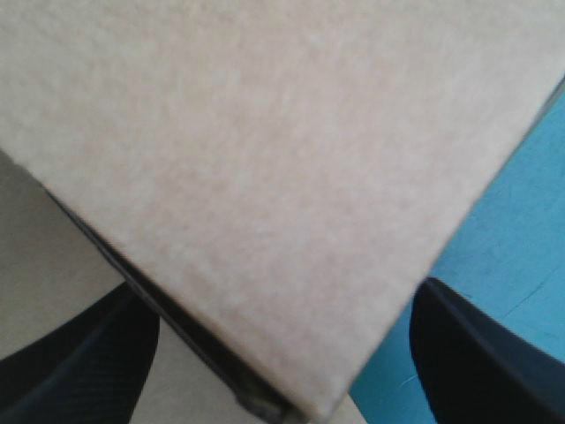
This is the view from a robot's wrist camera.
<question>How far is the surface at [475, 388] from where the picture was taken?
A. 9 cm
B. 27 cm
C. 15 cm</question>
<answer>A</answer>
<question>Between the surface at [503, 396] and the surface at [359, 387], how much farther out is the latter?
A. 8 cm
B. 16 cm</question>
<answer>B</answer>
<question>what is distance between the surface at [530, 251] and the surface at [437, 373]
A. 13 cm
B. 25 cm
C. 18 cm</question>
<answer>C</answer>
